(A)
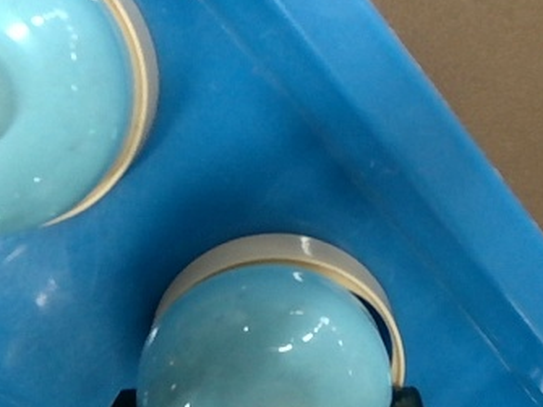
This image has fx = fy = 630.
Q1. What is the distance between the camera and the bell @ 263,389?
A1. Depth: 5 inches.

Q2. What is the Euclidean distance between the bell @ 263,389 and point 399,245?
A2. Approximately 2 inches.

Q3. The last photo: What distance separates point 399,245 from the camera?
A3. It's 6 inches away.

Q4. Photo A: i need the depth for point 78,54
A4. Its depth is about 4 inches.

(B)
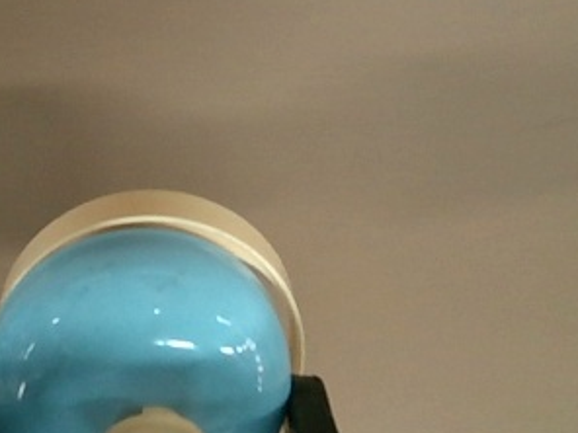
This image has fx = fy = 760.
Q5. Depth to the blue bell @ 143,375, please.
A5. 5 inches or so.

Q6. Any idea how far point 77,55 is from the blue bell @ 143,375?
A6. Straight line: 6 inches.

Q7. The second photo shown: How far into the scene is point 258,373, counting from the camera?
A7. Close to 5 inches.

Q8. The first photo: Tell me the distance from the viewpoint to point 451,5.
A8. Approximately 6 inches.

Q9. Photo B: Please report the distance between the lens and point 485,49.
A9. 10 inches or so.

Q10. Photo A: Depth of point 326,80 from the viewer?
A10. Close to 5 inches.

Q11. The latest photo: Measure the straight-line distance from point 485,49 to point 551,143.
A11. The distance is about 2 inches.

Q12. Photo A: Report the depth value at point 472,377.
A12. 7 inches from the camera.

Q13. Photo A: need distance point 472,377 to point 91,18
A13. Roughly 5 inches in a straight line.

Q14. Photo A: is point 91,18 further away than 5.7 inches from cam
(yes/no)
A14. no

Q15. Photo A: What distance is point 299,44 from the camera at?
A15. Somewhere near 5 inches.

